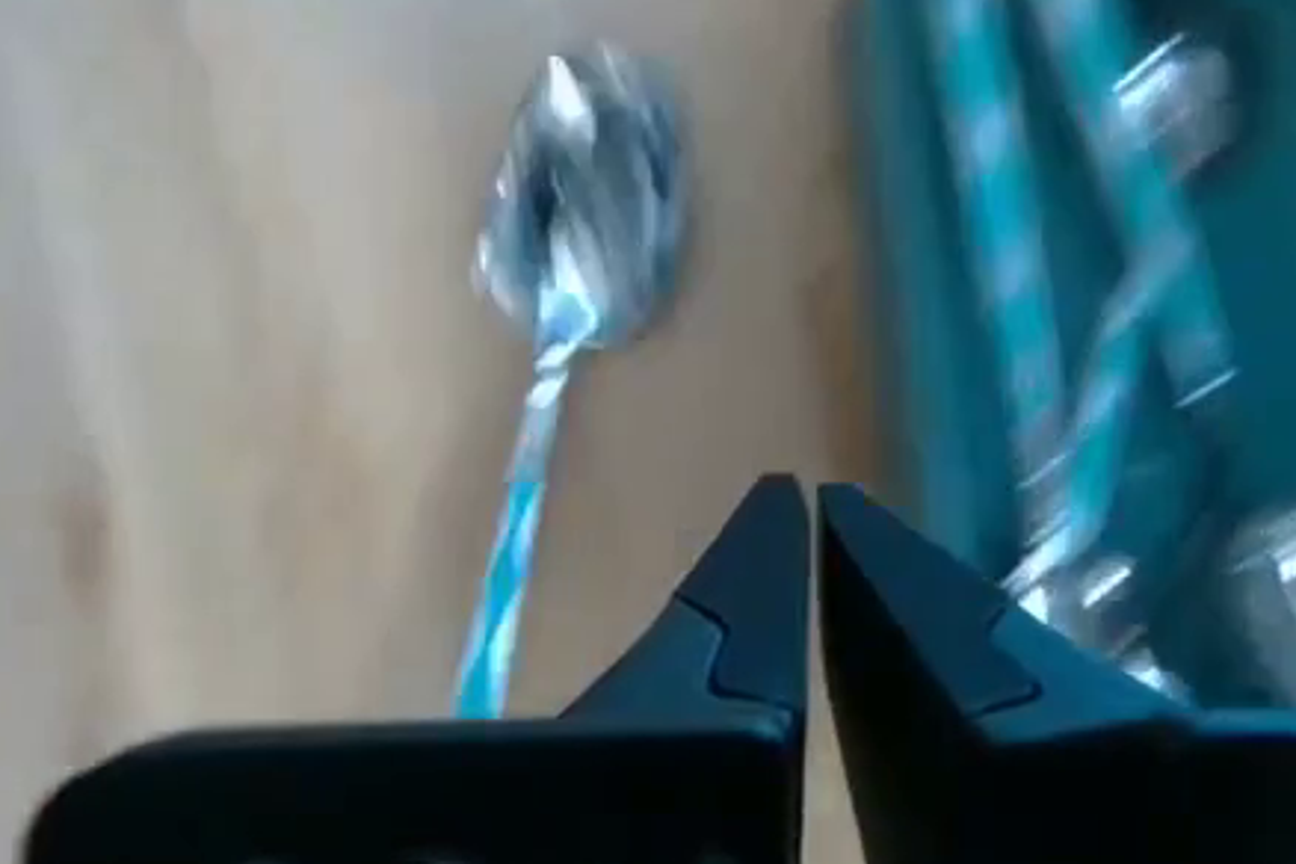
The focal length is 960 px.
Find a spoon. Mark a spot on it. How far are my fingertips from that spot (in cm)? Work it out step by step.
Where the fingertips would meet: at (834, 516), depth ≈ 10.9 cm
Spoon: at (581, 238), depth ≈ 18.9 cm
Forward = object depth − fingertip depth = 18.9 − 10.9 = 8.0 cm
Right of the fingertips ≈ -4.2 cm
Down from the fingertips ≈ -4.1 cm
Total distance = √(forward² + right² + down²) = √(8.0² + (-4.2)² + (-4.1)²) = 9.9 cm
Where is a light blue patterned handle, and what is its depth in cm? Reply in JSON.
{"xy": [507, 572], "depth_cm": 18.3}
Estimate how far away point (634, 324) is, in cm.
19.1
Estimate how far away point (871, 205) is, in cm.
19.7
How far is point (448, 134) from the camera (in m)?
0.18
